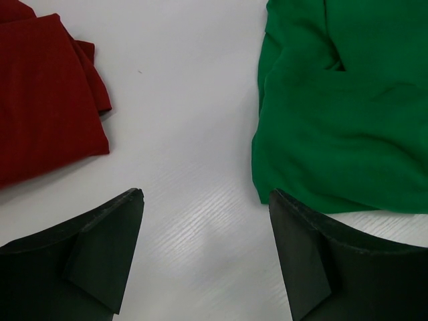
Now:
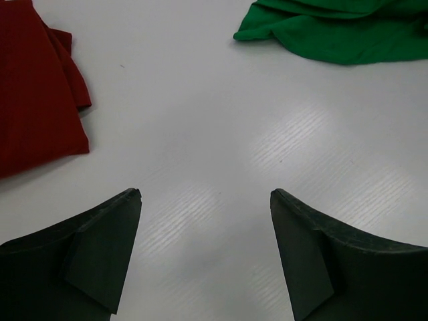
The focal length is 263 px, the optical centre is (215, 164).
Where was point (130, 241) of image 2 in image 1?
on the gripper
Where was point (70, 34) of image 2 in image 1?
[93, 44]
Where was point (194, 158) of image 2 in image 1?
[208, 158]
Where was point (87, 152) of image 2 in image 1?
[108, 153]
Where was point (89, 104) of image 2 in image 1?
[110, 108]
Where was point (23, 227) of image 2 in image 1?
[50, 222]
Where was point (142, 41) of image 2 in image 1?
[158, 48]
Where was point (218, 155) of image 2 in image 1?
[230, 155]
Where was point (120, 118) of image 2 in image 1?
[138, 120]
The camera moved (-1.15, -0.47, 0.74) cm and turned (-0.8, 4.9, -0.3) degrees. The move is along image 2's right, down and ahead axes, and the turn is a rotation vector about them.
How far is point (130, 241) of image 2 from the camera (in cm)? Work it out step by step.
In image 1: it moves with the camera, so can't triangulate
Depth by eye ≈ 13.0 cm
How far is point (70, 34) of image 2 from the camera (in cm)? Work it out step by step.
In image 1: (93, 44)
Lens distortion: small
Corrected for the turn = (93, 44) rotated by (0.8, -4.9, 0.3) degrees = (64, 33)
Disparity in x = 64 - 70 = -6 px, too small to triangulate
Depth by eye ≈ 32.7 cm
